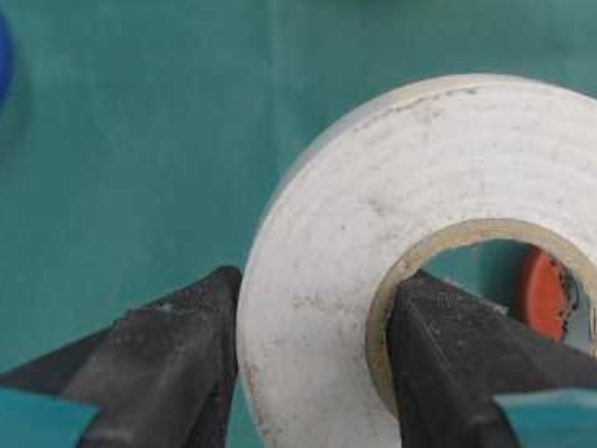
What is the distance between pixel (160,188) and pixel (102,44), measured point to point? Report lengths in m. Format: JSON
=> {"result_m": 0.056}
How far off is pixel (75,68) from whoever took this picture? Report lengths in m. Format: JSON
=> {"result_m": 0.379}
Calculate the distance from pixel (65,62) to pixel (46,246). Report lengths in m. Format: JSON
=> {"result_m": 0.068}
Report the depth value at pixel (102,44). Report lengths in m. Format: JSON
=> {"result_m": 0.379}
What depth would a depth sensor at the camera report for pixel (65,62)? Report lengths in m. Format: JSON
=> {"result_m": 0.378}
Estimate the camera's range to pixel (46,246). Report lengths in m. Format: JSON
=> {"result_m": 0.382}
